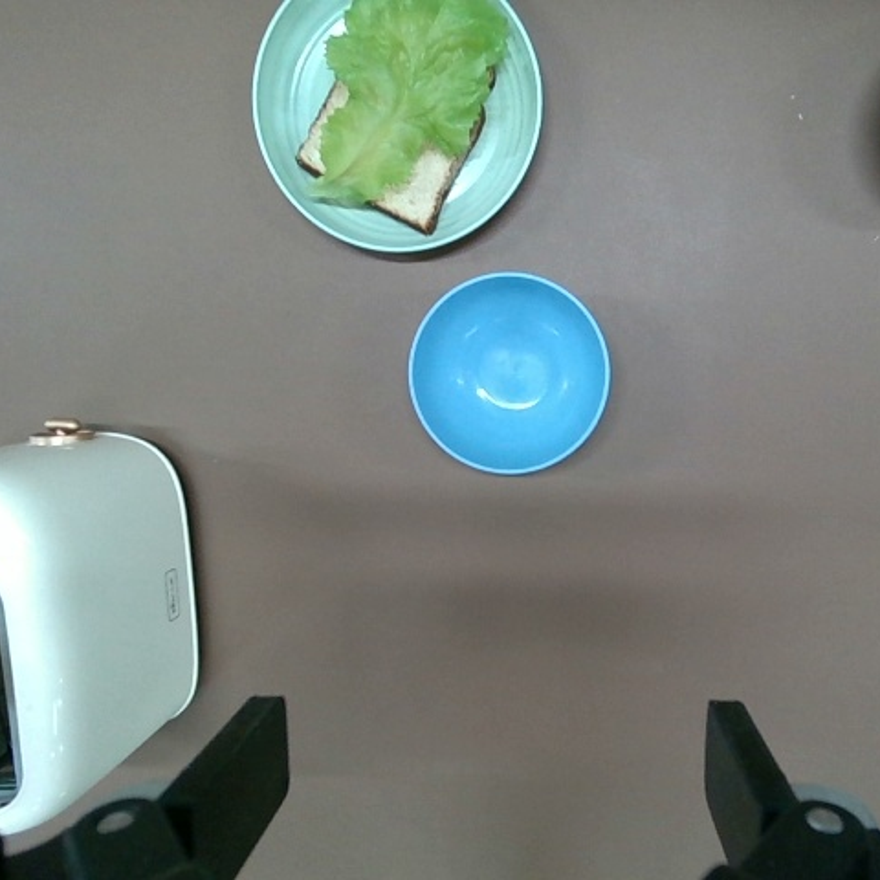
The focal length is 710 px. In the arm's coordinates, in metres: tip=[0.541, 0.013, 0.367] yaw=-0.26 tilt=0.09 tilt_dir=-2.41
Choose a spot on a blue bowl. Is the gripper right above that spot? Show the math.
Blue bowl: at (508, 358)
Where the gripper would land: (553, 460)
Error right in the image ≈ -0.033 m
Error up in the image ≈ 0.068 m
Image right, in the arm's axes = (cos(yaw), sin(yaw)) = (cos(-0.26), sin(-0.26)) = (0.966, -0.257)
Image up, in the arm's axes = (-sin(yaw), cos(yaw)) = (0.257, 0.966)
Move = error right × image right + error up × image up = -0.033 × (0.966, -0.257) + 0.068 × (0.257, 0.966) = (-0.014, 0.074) m
New position = tip + move = (0.541, 0.013) + (-0.014, 0.074) = (0.527, 0.087) m
Length of the move = √((-0.014)² + 0.074²) = 0.075 m
Lined up (within 0.02 m)? 0.075 ≥ 0.02, so no
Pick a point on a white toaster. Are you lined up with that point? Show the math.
White toaster: at (72, 560)
Where the gripper would land: (553, 460)
Error right in the image ≈ -0.283 m
Error up in the image ≈ -0.040 m
Image right, in the arm's axes = (cos(yaw), sin(yaw)) = (cos(-0.26), sin(-0.26)) = (0.966, -0.257)
Image up, in the arm's axes = (-sin(yaw), cos(yaw)) = (0.257, 0.966)
Move = error right × image right + error up × image up = -0.283 × (0.966, -0.257) + (-0.040) × (0.257, 0.966) = (-0.284, 0.034) m
New position = tip + move = (0.541, 0.013) + (-0.284, 0.034) = (0.257, 0.047) m
Length of the move = √((-0.284)² + 0.034²) = 0.286 m
Lined up (within 0.02 m)? 0.286 ≥ 0.02, so no
